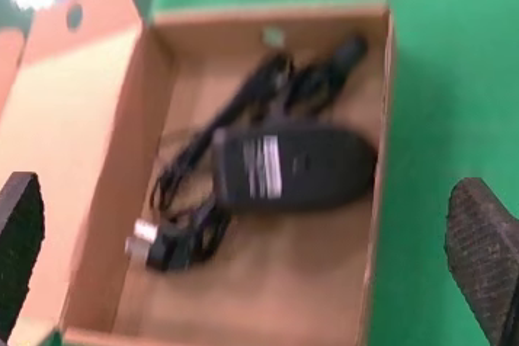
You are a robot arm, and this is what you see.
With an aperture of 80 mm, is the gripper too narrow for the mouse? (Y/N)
N

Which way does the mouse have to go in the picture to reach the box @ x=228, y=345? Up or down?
down

